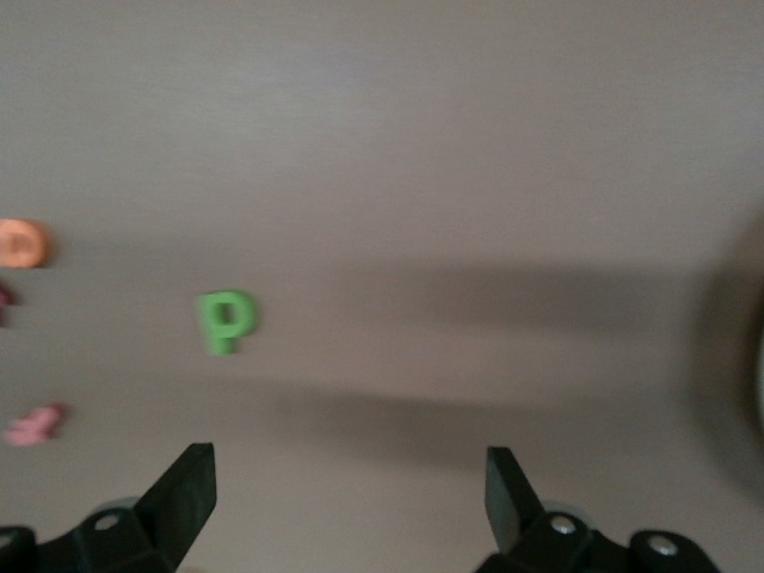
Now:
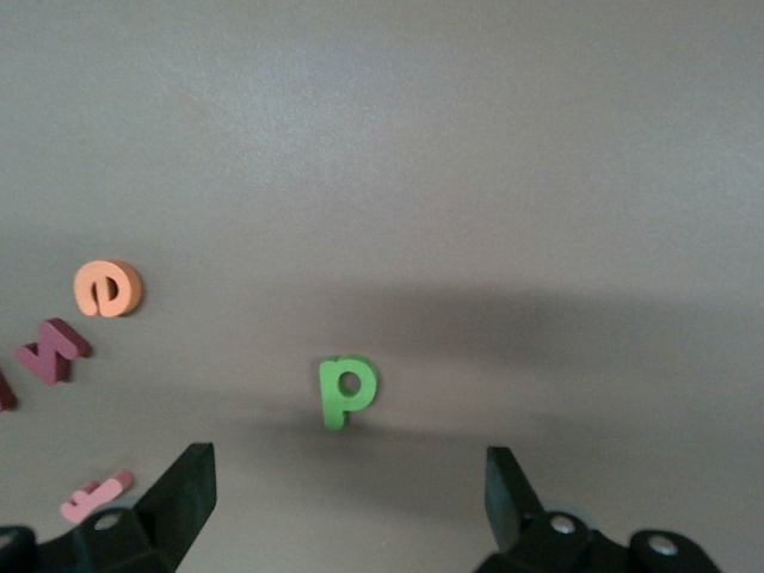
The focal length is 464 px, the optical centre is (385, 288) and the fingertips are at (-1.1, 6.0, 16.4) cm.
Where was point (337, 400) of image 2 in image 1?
[216, 328]
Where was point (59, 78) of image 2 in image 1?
out of view
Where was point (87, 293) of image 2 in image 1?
[6, 247]
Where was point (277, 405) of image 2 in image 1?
[172, 337]
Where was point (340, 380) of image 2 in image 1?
[222, 311]
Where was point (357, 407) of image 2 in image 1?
[236, 334]
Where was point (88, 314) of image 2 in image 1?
[8, 265]
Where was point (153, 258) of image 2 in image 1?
[59, 216]
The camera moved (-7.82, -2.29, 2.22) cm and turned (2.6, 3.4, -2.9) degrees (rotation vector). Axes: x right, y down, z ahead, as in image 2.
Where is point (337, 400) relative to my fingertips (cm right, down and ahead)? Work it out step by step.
In image 1: (216, 328)
Lens distortion: small
Corrected for the turn = (216, 328) rotated by (-2.6, -3.4, 2.9) degrees = (181, 341)
Disparity in x = 181 - 337 = -156 px
Pixels from centre = 181 - 385 = -204 px
Depth = (focal length * move right - pixels from centre * move ahead) / disparity = (464 * (-7.82) - (-204) * 2.22) / (-156) = (-3628.48 - (-452.88)) / (-156) = -3175.6 / (-156) = 20.4 cm
Right of the camera = (x - centre x) * depth / focal length = (337 - 385) * 20.4 / 464 = -2.1 cm
Down from the camera = (y - centre y) * depth / focal length = (400 - 288) * 20.4 / 464 = 4.9 cm
From the fingertips = (right, down, depth) - fingertips = (-2.1, 4.9, 20.4) - (-1.1, 6.0, 16.4) = (-1.0, -1.1, 4.0) cm
Between the fingers? no
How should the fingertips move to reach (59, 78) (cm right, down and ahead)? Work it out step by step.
In image 1: out of view, so can't triangulate
Depth: about 19.5 cm
Right of the camera: about -13.9 cm
Down from the camera: about -9.0 cm
From the fingertips = (right, down, depth) - fingertips = (-13.9, -9.0, 19.5) - (-1.1, 6.0, 16.4) = (-12.8, -15.0, 3.1) cm
Between the fingers? no
